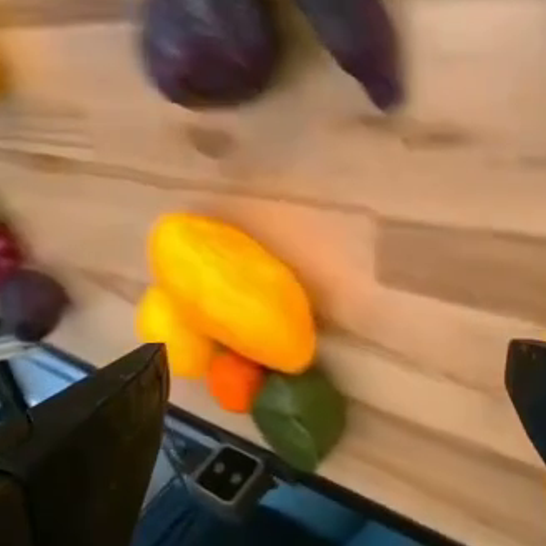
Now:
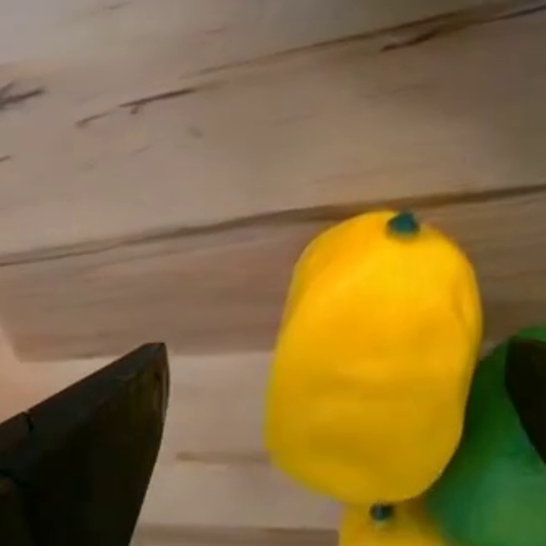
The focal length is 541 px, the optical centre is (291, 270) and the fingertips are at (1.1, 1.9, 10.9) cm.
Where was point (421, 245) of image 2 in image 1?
out of view
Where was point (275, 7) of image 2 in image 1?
out of view
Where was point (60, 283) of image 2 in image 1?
[425, 246]
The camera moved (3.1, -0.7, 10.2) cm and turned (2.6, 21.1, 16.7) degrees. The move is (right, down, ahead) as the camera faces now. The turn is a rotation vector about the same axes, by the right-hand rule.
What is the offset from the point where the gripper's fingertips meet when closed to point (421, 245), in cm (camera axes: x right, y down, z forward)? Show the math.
Same point in image 1: out of view, so can't triangulate
Estimated depth: about 10.3 cm
Right of the camera = (x - centre x) * depth / focal length = (421 - 291) * 10.3 / 541 = 2.5 cm
Down from the camera = (y - centre y) * depth / focal length = (245 - 270) * 10.3 / 541 = -0.5 cm
Offset = (right, down, depth) - fingertips = (2.5, -0.5, 10.3) - (1.1, 1.9, 10.9) = (1.4, -2.4, -0.6) cm
Would the fingertips close on that exact spot? no
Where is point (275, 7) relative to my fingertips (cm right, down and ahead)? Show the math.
Same point in image 1: out of view, so can't triangulate
Estimated depth: about 10.7 cm
Right of the camera = (x - centre x) * depth / focal length = (275 - 291) * 10.7 / 541 = -0.3 cm
Down from the camera = (y - centre y) * depth / focal length = (7 - 270) * 10.7 / 541 = -5.2 cm
Offset = (right, down, depth) - fingertips = (-0.3, -5.2, 10.7) - (1.1, 1.9, 10.9) = (-1.4, -7.1, -0.2) cm
Would the fingertips close on that exact spot? no
